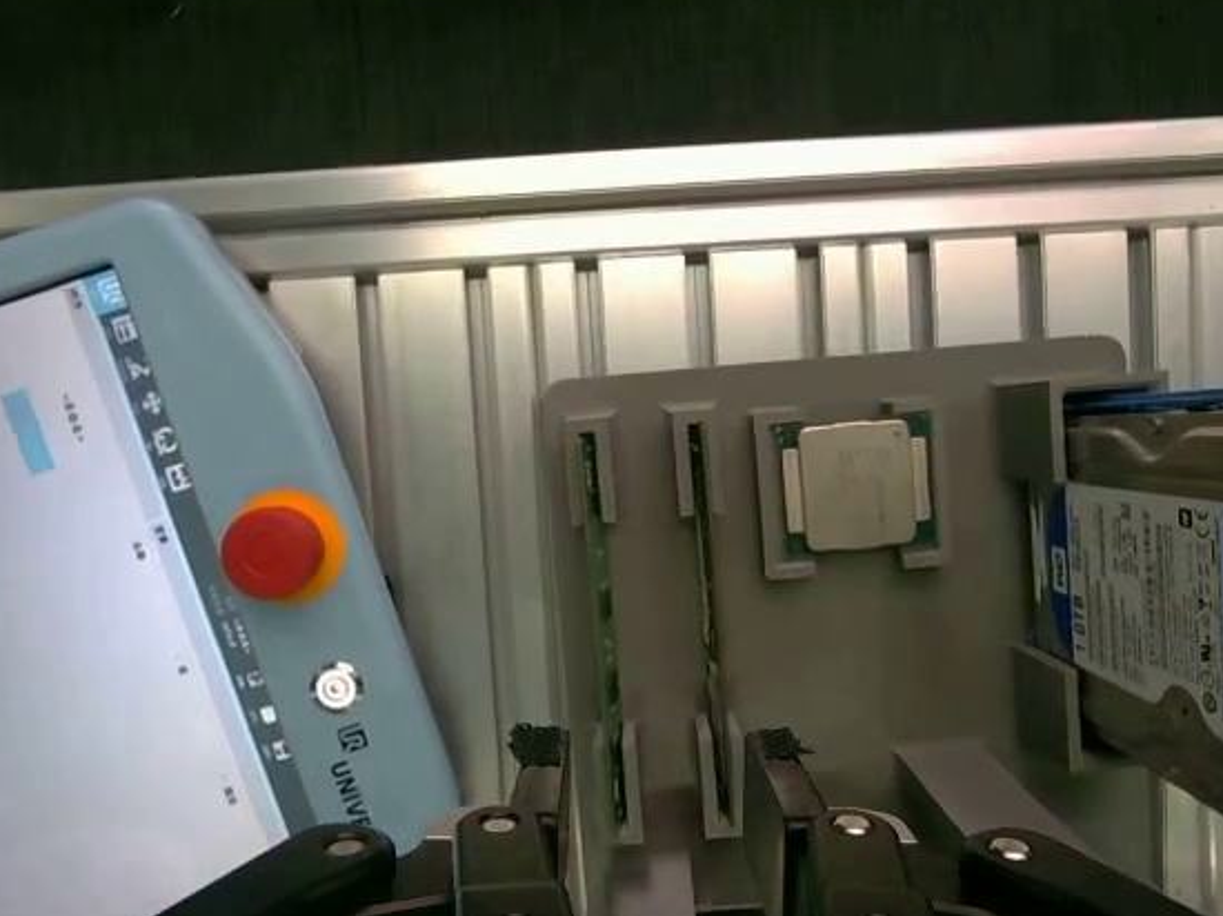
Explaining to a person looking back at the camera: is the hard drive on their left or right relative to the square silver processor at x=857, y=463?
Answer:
left
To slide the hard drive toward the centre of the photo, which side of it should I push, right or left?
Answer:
right
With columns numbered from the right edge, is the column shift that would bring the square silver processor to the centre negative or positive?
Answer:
positive
